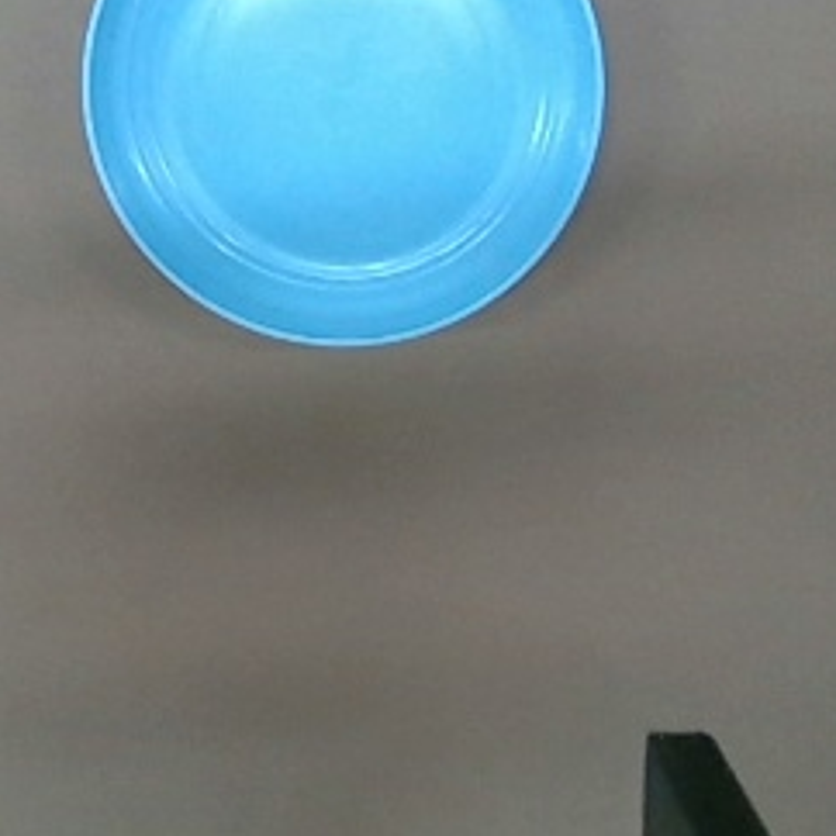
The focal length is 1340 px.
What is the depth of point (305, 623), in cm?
58.3
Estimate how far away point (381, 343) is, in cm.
54.2
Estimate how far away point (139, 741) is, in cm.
59.8
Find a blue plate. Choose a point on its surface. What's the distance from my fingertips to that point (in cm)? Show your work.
Where the fingertips would meet: at (255, 763), depth ≈ 16.4 cm
Blue plate: at (347, 53), depth ≈ 52.2 cm
Ahead = object depth - fingertip depth = 52.2 - 16.4 = 35.8 cm
Right of the fingertips ≈ 1.4 cm
Down from the fingertips ≈ -14.1 cm
Distance = sqrt(ahead^2 + right^2 + down^2) = sqrt(35.8^2 + 1.4^2 + (-14.1)^2) = 38.5 cm
